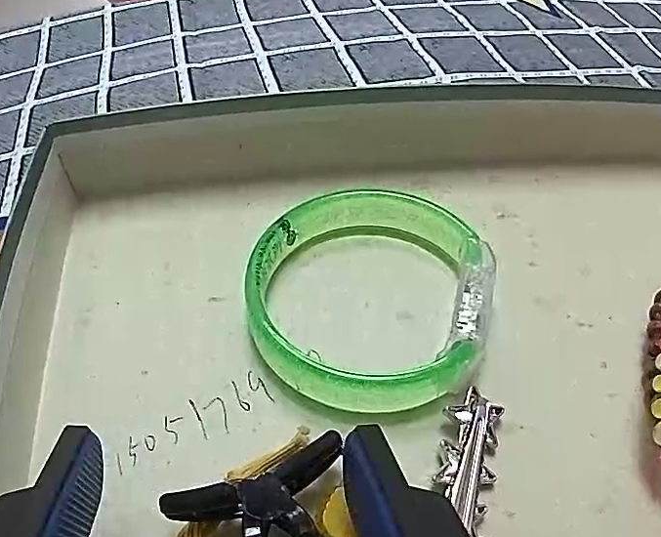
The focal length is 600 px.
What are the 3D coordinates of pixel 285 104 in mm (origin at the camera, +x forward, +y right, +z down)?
(201, -14, -56)

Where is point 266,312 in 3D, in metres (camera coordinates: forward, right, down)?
(0.163, -0.017, 0.012)

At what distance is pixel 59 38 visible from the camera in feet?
1.01

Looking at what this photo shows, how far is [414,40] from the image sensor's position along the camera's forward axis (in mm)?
295

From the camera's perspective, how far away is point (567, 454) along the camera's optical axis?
0.496 feet

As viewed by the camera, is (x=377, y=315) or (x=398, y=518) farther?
(x=377, y=315)

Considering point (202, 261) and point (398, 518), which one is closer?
point (398, 518)

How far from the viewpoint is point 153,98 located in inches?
10.13

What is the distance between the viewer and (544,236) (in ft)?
0.66

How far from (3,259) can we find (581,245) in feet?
0.61

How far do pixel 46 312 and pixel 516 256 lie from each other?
15.4cm

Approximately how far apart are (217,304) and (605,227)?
142mm

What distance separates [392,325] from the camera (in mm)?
177

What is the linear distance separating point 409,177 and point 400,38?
0.375ft

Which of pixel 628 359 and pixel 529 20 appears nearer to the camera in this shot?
pixel 628 359

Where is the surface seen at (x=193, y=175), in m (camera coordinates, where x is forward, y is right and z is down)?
(0.211, -0.048, -0.034)

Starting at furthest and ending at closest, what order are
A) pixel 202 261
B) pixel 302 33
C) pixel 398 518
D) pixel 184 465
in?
pixel 302 33
pixel 202 261
pixel 184 465
pixel 398 518

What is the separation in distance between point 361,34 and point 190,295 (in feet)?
0.60

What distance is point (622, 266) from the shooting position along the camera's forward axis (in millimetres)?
195

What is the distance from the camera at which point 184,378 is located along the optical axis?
0.17m

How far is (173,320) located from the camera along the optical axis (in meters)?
0.18

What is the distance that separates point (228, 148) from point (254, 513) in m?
0.13

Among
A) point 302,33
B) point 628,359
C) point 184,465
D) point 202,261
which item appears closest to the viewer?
point 184,465
